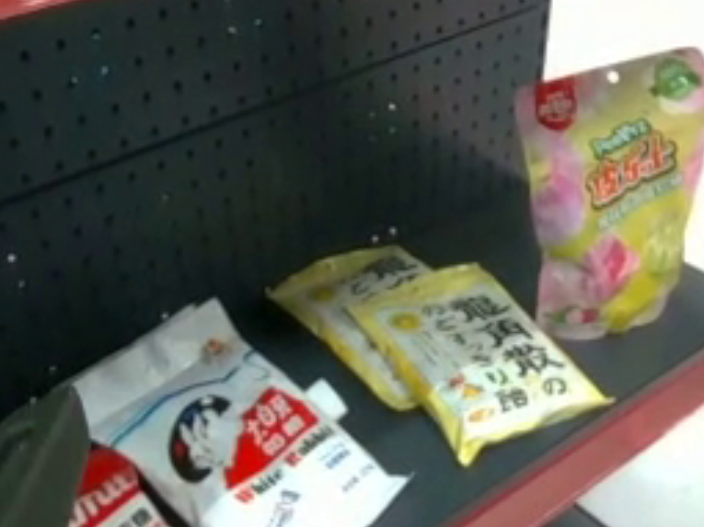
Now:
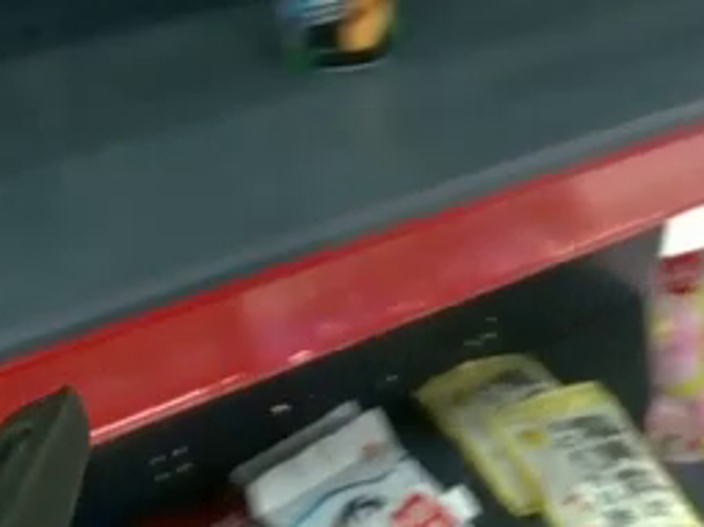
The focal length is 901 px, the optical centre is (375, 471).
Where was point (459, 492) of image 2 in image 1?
[323, 387]
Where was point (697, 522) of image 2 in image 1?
[601, 398]
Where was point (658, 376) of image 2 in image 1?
[541, 235]
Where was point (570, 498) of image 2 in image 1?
[454, 381]
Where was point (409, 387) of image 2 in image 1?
[264, 287]
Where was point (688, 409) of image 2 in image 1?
[580, 273]
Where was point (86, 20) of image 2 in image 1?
out of view
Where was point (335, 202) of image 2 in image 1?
out of view
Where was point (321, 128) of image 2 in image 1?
out of view
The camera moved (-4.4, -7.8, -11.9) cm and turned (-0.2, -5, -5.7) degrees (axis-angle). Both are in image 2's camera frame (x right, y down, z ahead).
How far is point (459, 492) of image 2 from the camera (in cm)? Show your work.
Match in image 1: (323, 387)
Lens distortion: small
Corrected for the turn = (323, 387) rotated by (0.2, 5, 5.7) degrees = (410, 383)
Parallax in y = 383 - 492 = -109 px
Pixels from centre = 383 - 471 = -88 px
Depth = (focal length * move down - pixels from centre * move ahead) / parallax = (901 * (-7.8) - (-88) * (-11.9)) / (-109) = (-7027.8 - 1047.2) / (-109) = -8075 / (-109) = 74.1 cm
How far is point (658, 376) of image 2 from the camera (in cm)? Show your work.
Match in image 1: (541, 235)
Lens distortion: small
Corrected for the turn = (541, 235) rotated by (0.2, 5, 5.7) degrees = (647, 249)
Parallax in y = 249 - 376 = -127 px
Pixels from centre = 249 - 471 = -222 px
Depth = (focal length * move down - pixels from centre * move ahead) / parallax = (901 * (-7.8) - (-222) * (-11.9)) / (-127) = (-7027.8 - 2641.8) / (-127) = -9669.6 / (-127) = 76.1 cm
